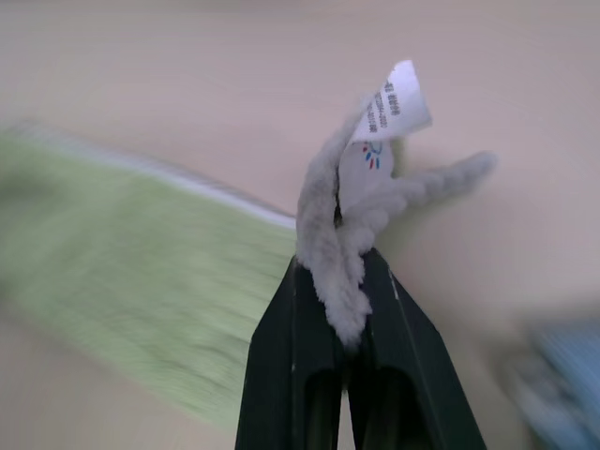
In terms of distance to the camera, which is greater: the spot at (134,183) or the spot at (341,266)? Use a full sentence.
Of the spot at (134,183) and the spot at (341,266), the more remote from the camera is the spot at (134,183).
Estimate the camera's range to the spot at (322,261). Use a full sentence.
Measured from the camera, the spot at (322,261) is 2.7 in away.
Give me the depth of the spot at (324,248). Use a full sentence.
Seen from the camera, the spot at (324,248) lies at a depth of 2.8 in.
